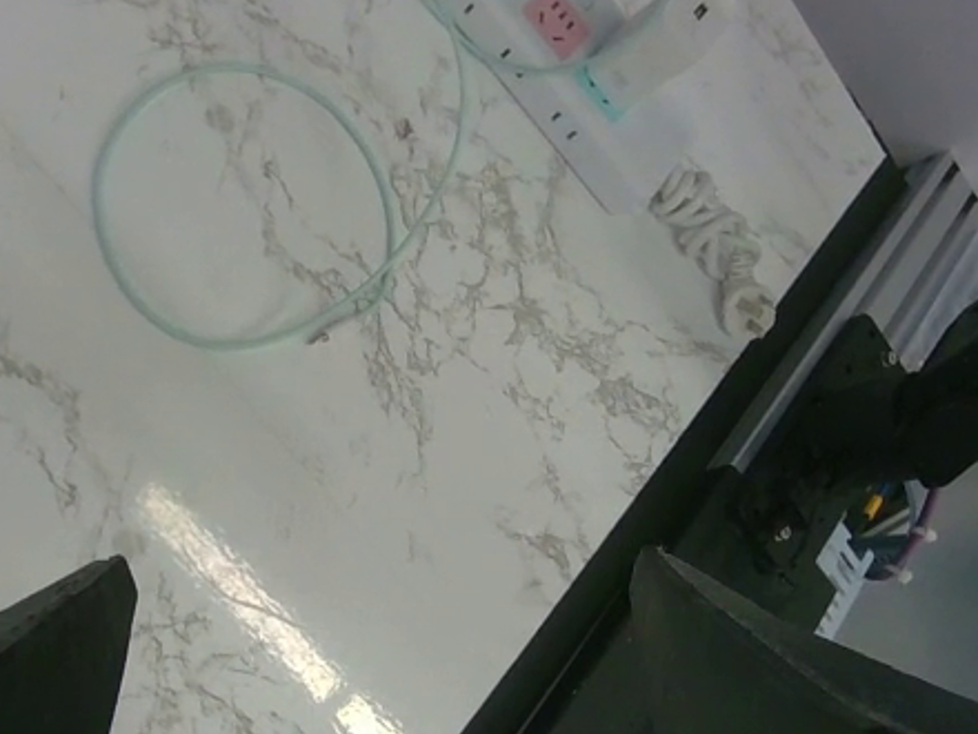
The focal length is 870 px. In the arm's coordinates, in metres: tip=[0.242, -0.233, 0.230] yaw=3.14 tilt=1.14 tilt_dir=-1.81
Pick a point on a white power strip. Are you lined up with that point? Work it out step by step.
White power strip: at (625, 159)
Spot straight below the gripper: (140, 619)
Offset right in the image: about 0.245 m
Offset up in the image: about 0.249 m
Image right, in the arm's axes = (cos(yaw), sin(yaw)) = (cos(3.14), sin(3.14)) = (-1.000, 0.002)
Image up, in the arm's axes = (-sin(yaw), cos(yaw)) = (-0.002, -1.000)
Move = offset right * image right + offset up * image up = 0.245 * (-1.000, 0.002) + 0.249 * (-0.002, -1.000) = (-0.245, -0.249) m
Goal = tip + move = (0.242, -0.233) + (-0.245, -0.249) = (-0.003, -0.482) m
Distance to move = sqrt((-0.245)^2 + (-0.249)^2) = 0.349 m
Lined up (within 0.02 m)? 0.349 >= 0.02, so no
